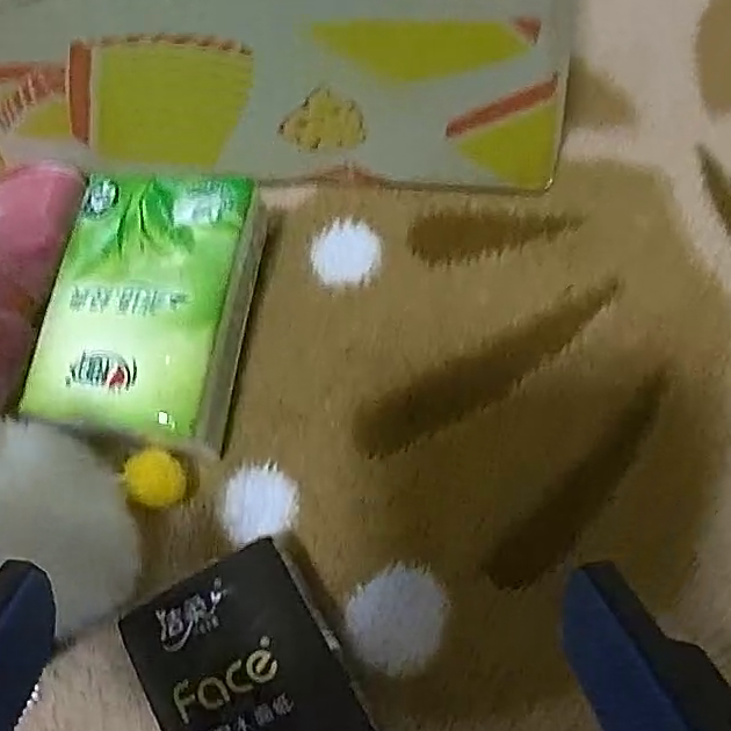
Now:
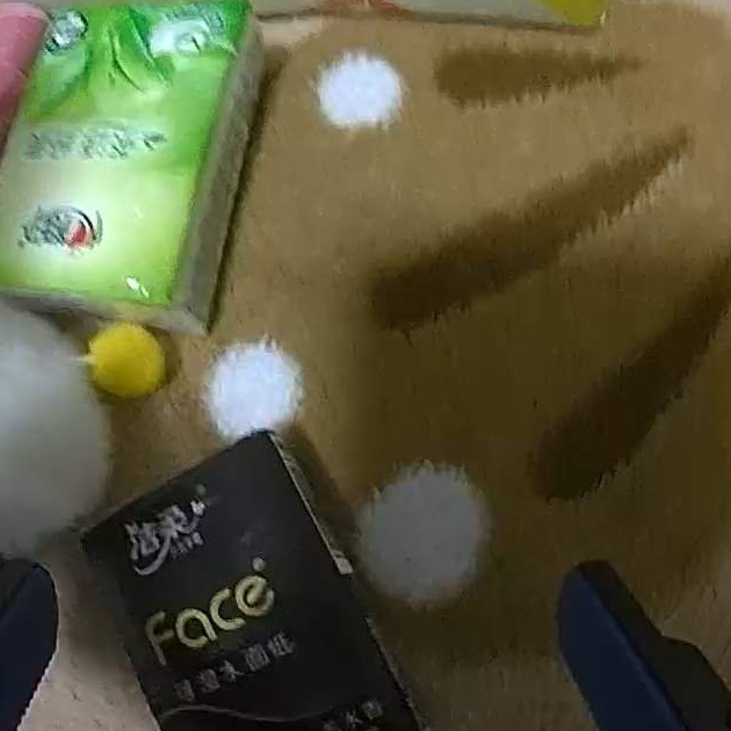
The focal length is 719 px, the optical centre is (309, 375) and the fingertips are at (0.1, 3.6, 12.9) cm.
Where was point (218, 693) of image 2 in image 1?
out of view
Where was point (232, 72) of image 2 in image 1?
[241, 241]
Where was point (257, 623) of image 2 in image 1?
[263, 688]
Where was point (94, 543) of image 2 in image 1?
[128, 626]
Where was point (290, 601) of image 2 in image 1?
[290, 669]
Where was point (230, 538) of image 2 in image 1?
[242, 622]
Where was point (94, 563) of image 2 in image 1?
[128, 642]
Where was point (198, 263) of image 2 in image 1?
[214, 400]
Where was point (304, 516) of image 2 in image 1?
[301, 605]
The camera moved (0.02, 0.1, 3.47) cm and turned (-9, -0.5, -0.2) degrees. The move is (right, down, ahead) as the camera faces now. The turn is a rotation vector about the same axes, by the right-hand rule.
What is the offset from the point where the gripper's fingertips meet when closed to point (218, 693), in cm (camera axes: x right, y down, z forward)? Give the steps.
In image 1: out of view, so can't triangulate
Depth by eye ≈ 11.6 cm
Right of the camera ≈ -1.6 cm
Down from the camera ≈ 5.5 cm
Offset = (right, down, depth) − fingertips = (-1.6, 5.5, 11.6) − (0.1, 3.6, 12.9) = (-1.7, 1.9, -1.3) cm
Would closing now pinch that exact spot? maybe
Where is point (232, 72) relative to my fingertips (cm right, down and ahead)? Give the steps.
In image 1: (241, 241)
Lens distortion: too large to triangulate
Depth by eye ≈ 14.2 cm
Right of the camera ≈ -1.6 cm
Down from the camera ≈ -6.4 cm
Offset = (right, down, depth) − fingertips = (-1.6, -6.4, 14.2) − (0.1, 3.6, 12.9) = (-1.7, -10.0, 1.3) cm
Would closing now pinch that exact spot? no
